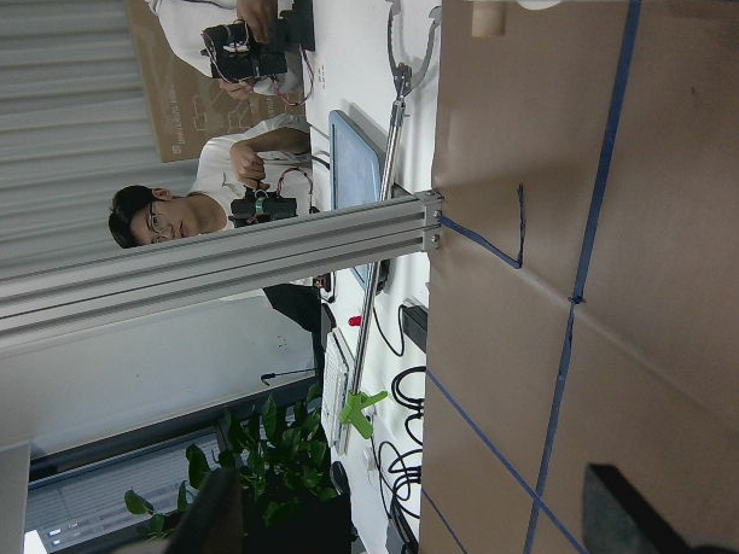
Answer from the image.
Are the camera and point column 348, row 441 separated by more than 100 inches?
No.
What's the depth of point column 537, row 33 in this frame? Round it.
About 18 inches.
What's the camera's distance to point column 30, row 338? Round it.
About 20 inches.
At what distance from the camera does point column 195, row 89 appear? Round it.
About 109 inches.
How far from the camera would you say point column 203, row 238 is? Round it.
About 21 inches.
